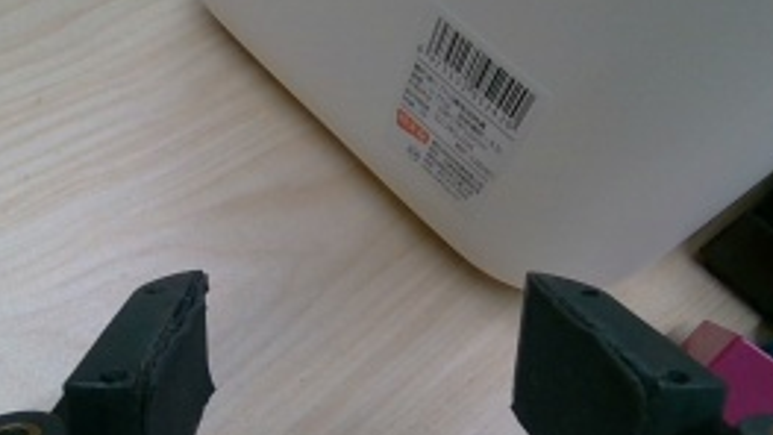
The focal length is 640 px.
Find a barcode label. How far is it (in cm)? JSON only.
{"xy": [457, 54], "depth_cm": 12.1}
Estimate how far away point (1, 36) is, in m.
0.189
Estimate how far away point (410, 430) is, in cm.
14.7
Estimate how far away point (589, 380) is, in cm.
8.2
